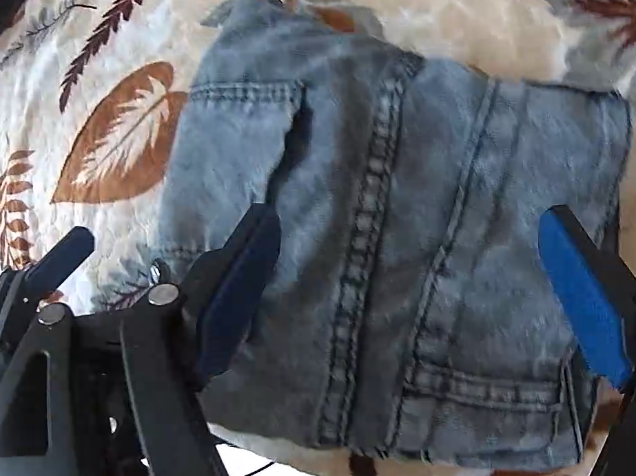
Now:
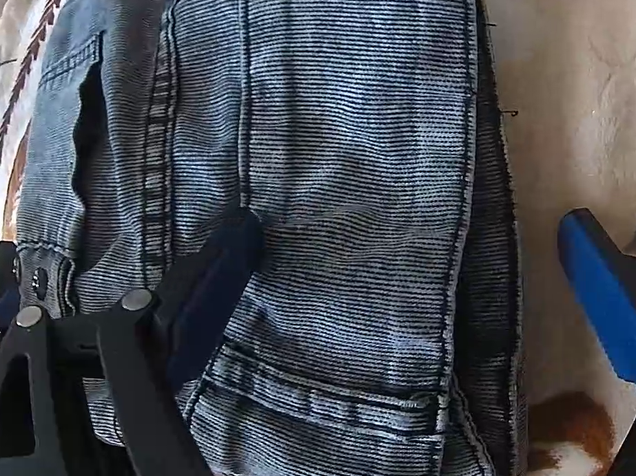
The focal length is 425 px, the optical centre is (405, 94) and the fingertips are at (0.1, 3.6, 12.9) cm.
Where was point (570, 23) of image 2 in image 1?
out of view
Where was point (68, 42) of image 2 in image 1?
[244, 69]
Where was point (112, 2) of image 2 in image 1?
[324, 58]
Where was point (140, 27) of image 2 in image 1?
[356, 85]
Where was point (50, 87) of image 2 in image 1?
[215, 107]
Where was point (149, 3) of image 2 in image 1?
[366, 66]
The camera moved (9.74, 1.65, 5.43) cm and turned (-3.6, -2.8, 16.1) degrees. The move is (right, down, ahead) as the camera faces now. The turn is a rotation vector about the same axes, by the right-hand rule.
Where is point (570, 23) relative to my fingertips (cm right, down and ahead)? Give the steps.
In image 1: out of view, so can't triangulate
Depth by eye ≈ 13.7 cm
Right of the camera ≈ 5.7 cm
Down from the camera ≈ -2.5 cm
From the fingertips = (right, down, depth) - fingertips = (5.7, -2.5, 13.7) - (0.1, 3.6, 12.9) = (5.6, -6.1, 0.8) cm
Would closing now pinch that exact spot? no
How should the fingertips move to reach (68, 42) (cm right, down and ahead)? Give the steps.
In image 1: (244, 69)
Lens distortion: too large to triangulate
Depth by eye ≈ 15.2 cm
Right of the camera ≈ -15.9 cm
Down from the camera ≈ -2.5 cm
From the fingertips = (right, down, depth) - fingertips = (-15.9, -2.5, 15.2) - (0.1, 3.6, 12.9) = (-16.0, -6.1, 2.3) cm
Would closing now pinch that exact spot? no
